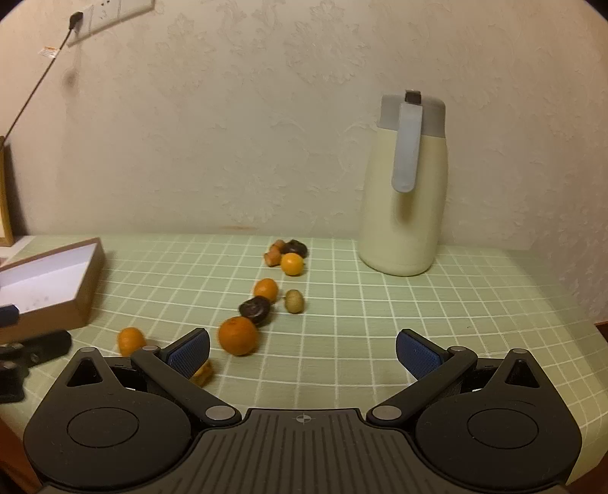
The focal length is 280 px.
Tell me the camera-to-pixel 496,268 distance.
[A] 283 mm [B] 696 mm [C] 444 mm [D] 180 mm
C
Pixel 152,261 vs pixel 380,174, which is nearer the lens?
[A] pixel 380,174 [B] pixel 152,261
A
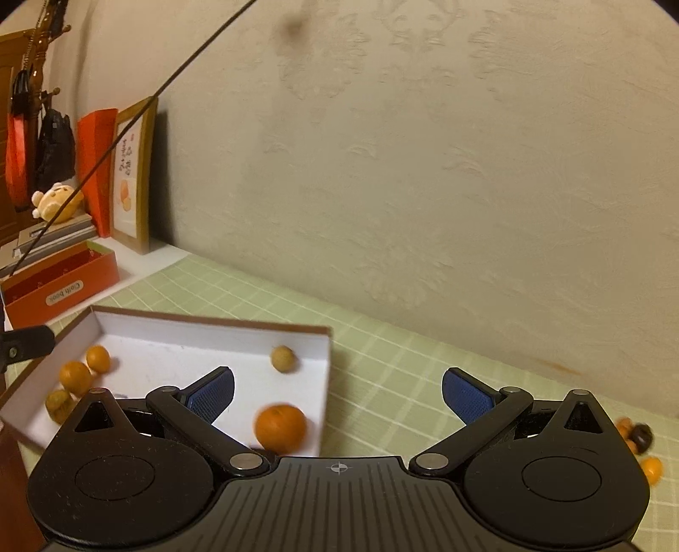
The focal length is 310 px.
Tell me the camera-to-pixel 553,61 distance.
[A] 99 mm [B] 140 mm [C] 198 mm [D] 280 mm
C
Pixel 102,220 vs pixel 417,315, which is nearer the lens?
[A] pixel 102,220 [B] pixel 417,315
B
